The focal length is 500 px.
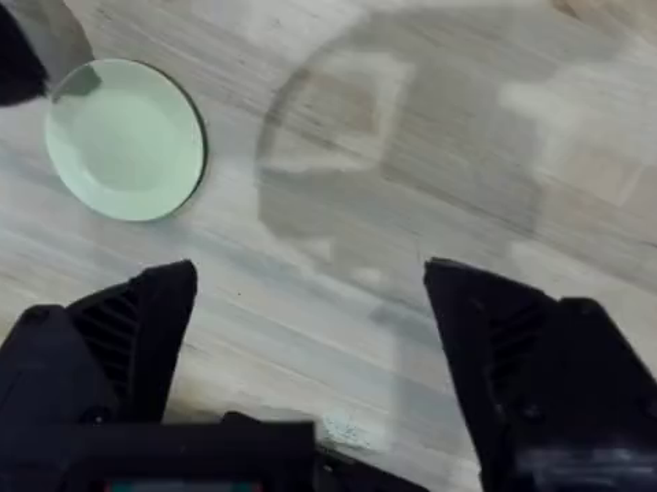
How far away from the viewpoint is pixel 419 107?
1.105 ft

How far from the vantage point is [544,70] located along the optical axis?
1.066 feet

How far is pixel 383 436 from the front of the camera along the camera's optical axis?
437 mm

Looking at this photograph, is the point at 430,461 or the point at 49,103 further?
the point at 430,461

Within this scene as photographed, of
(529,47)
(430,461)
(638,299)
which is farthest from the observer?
(430,461)

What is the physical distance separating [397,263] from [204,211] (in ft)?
0.492

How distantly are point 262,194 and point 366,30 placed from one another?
132 millimetres

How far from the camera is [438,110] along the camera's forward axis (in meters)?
0.337

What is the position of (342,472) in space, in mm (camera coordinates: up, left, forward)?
(-198, -12, 441)

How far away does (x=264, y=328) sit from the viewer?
1.329 ft

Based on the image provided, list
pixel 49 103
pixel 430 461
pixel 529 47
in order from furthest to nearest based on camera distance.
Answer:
pixel 430 461
pixel 49 103
pixel 529 47

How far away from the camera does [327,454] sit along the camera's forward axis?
44.3 cm

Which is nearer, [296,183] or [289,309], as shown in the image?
[296,183]

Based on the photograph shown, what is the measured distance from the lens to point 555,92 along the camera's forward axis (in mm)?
330

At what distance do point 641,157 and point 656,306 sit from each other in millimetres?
116

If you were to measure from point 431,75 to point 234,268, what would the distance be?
20.0cm

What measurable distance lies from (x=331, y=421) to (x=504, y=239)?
0.211 m

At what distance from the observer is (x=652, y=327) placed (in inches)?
15.21

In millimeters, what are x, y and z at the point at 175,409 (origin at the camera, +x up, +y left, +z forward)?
(-145, 135, 439)

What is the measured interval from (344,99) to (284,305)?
0.165m

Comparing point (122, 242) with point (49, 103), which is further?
point (122, 242)

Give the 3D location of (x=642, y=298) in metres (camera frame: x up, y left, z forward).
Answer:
(-0.039, -0.230, 0.378)

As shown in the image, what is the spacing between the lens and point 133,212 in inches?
14.50
